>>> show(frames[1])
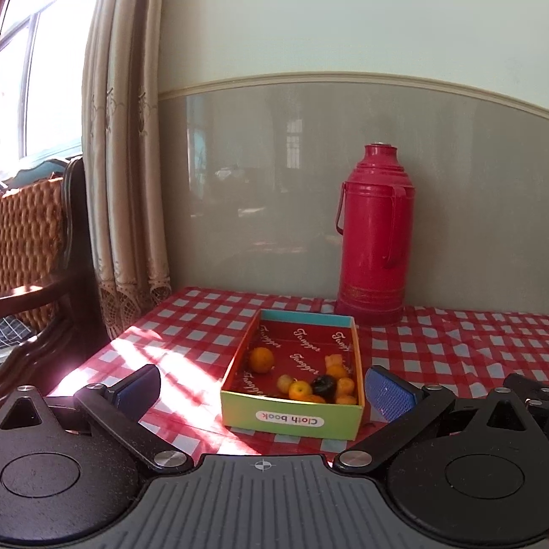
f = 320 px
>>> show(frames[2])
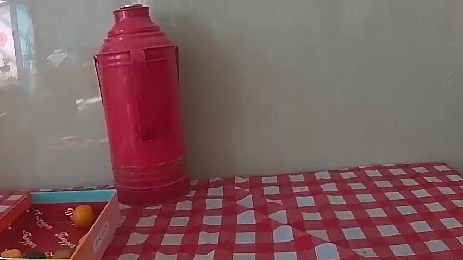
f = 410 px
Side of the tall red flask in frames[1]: right.
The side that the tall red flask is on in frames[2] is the left.
